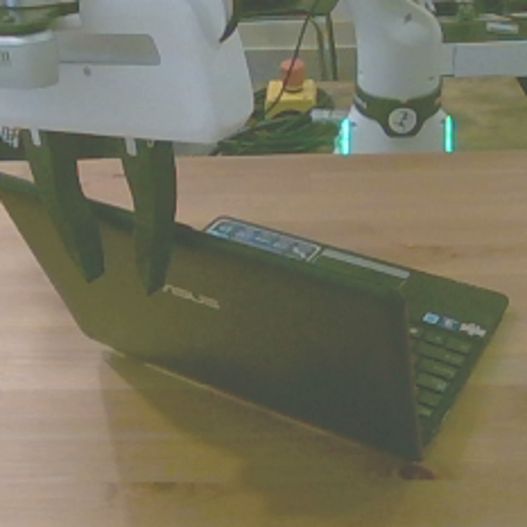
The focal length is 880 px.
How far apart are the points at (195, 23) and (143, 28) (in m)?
0.031
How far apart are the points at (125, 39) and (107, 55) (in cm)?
1.6
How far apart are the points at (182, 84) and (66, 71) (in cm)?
7.2
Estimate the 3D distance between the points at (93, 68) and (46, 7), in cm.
3.6
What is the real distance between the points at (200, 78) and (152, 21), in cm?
3.4
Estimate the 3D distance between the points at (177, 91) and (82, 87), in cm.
6.0
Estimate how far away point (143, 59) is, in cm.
41.6
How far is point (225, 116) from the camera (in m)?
0.410
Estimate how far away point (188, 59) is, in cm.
40.1
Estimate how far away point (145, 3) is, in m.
0.401
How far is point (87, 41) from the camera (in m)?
0.433
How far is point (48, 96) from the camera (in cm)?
45.9
